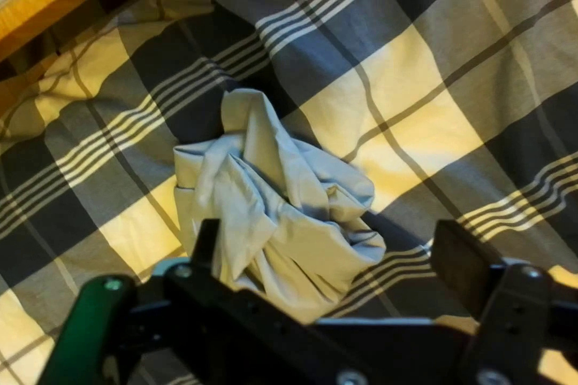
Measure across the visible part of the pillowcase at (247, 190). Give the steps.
Physical size ≈ 22.7 cm
Opposite edges: (189, 144), (354, 277)
Size in the image = sqrt((354 - 189)^2 + (277 - 144)^2) = 212 px
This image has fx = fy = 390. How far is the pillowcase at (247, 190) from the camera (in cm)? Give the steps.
Depth = focal length * physical size / size in the image = 390 * 22.7 / 212 = 41.8 cm
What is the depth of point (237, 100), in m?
0.421
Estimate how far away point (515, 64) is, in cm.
40.3
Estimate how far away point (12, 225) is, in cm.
50.5
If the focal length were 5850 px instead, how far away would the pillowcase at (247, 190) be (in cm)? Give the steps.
Depth = focal length * physical size / size in the image = 5850 * 22.7 / 212 = 626.4 cm
